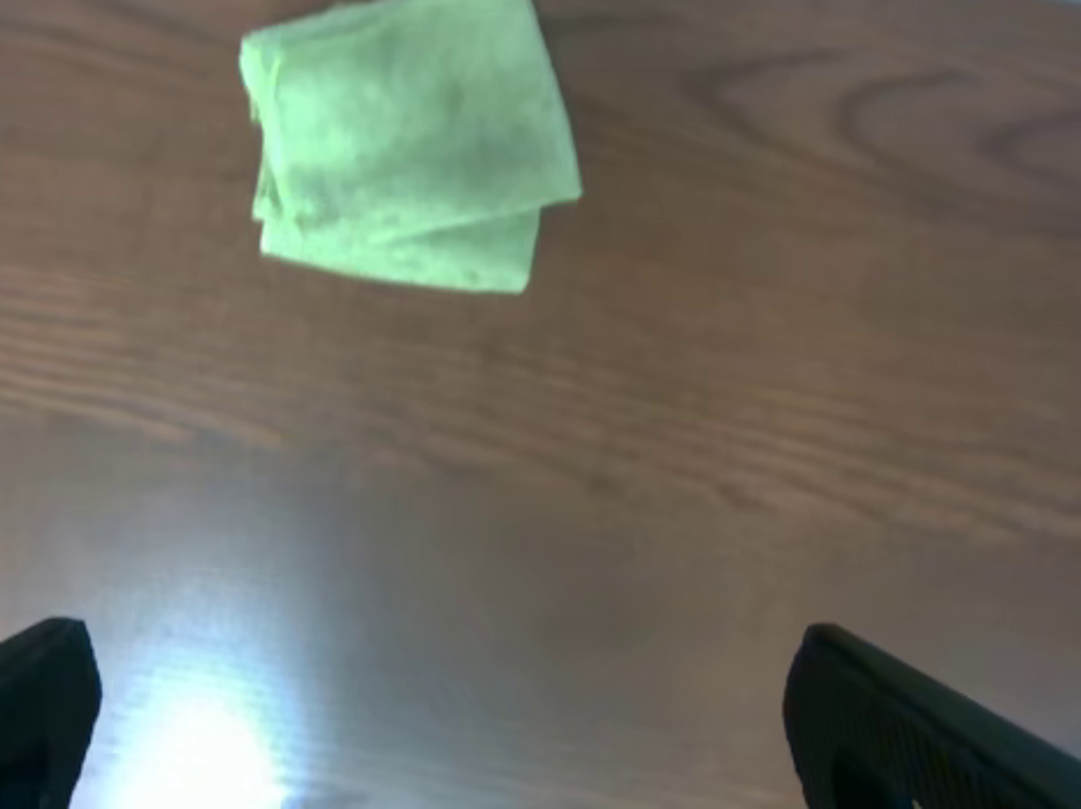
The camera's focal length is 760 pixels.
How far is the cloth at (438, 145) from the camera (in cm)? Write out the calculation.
True size ~ 16.1 cm
Edge pixels: (262, 181), (566, 120)
Apparent size = sqrt((566 - 262)**2 + (181 - 120)**2) = 310 px
Distance = focal length * true size / apparent size = 760 * 16.1 / 310 = 39.5 cm
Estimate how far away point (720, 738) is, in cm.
43.5
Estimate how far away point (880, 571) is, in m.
0.449
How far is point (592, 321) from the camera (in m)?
0.439
